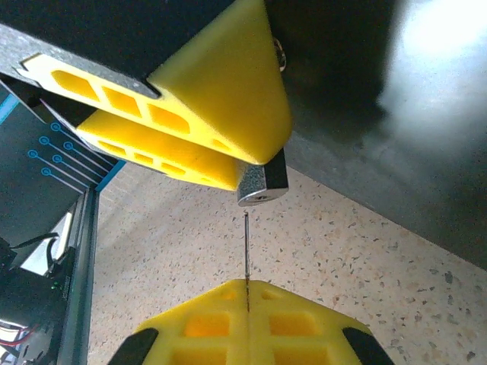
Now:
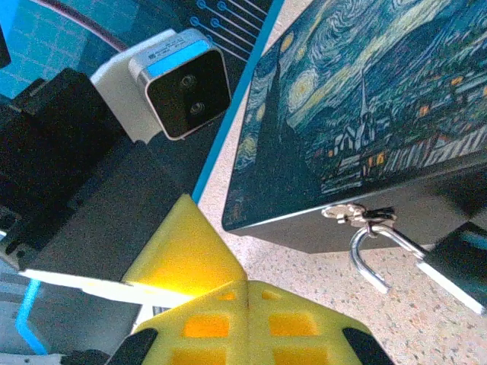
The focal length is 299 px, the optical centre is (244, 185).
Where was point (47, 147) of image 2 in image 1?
out of view
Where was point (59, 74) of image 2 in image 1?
moved
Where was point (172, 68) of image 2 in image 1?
out of view
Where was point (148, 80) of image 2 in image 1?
out of view
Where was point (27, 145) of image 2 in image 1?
out of view
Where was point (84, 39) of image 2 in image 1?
out of view
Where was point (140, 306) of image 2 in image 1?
[57, 221]
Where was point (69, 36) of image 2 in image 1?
out of view
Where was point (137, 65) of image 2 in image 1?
out of view
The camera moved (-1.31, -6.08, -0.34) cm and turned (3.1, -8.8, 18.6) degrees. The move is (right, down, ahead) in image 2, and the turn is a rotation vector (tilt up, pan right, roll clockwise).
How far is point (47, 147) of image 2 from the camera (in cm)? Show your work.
Same point in image 1: out of view, so can't triangulate
Depth by eye ~ 10.7 cm
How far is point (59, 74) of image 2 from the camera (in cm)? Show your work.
Same point in image 1: it moved, so can't triangulate
Depth by eye ~ 10.7 cm
